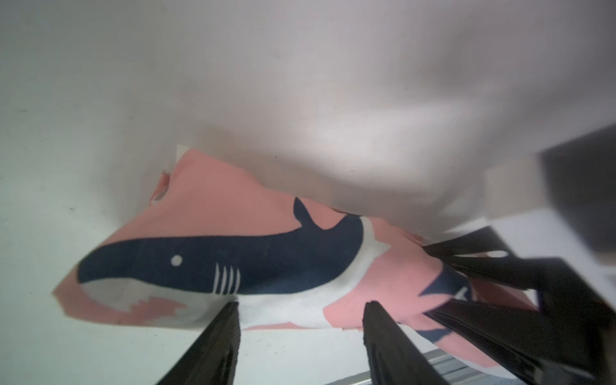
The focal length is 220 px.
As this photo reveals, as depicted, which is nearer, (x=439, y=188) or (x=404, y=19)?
(x=404, y=19)

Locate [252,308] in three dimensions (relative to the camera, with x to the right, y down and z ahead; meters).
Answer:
(-0.024, 0.051, 0.099)

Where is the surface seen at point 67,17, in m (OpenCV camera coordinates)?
(-0.115, -0.078, 0.104)

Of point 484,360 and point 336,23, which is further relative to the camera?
point 484,360

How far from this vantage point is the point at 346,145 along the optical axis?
15.2 cm

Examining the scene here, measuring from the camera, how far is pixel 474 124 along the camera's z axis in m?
0.167

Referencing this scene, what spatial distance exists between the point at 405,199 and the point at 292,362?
0.653 feet

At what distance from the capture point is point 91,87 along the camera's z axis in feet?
0.377

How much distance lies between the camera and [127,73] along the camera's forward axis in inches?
4.56

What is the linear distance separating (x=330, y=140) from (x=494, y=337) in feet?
0.494

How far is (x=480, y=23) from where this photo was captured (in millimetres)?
141

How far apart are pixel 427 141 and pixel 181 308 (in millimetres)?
180

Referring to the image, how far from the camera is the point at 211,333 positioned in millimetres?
74

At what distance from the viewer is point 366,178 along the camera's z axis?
165 mm

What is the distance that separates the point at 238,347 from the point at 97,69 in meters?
0.148

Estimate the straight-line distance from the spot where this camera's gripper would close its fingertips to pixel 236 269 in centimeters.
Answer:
3.5

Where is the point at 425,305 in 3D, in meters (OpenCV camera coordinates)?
(0.080, 0.072, 0.143)

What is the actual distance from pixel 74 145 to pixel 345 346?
0.925 ft

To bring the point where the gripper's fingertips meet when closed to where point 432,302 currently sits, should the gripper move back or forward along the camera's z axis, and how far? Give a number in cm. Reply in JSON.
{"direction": "forward", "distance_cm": 4.9}

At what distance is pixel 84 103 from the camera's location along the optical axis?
0.117 m

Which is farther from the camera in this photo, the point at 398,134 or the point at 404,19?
the point at 398,134

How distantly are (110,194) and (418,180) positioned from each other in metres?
0.219

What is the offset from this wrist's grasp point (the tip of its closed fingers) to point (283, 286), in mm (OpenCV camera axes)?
(-11, -7, 9)

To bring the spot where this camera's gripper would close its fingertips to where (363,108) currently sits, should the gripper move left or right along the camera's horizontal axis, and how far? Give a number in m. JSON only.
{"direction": "right", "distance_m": 0.039}

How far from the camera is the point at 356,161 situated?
15.8 cm
